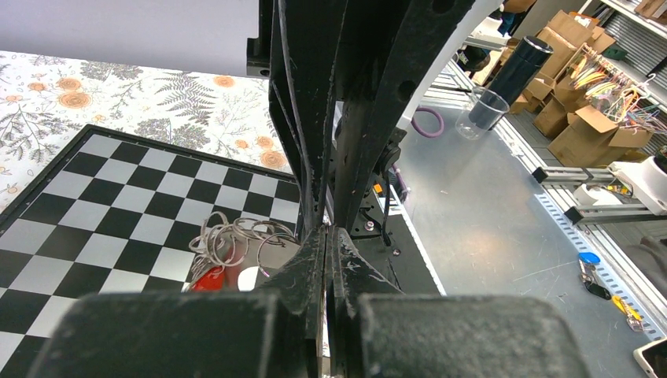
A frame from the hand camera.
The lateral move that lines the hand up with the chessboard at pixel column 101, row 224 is 25.4 cm left.
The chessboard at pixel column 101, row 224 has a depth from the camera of 36.7 cm.
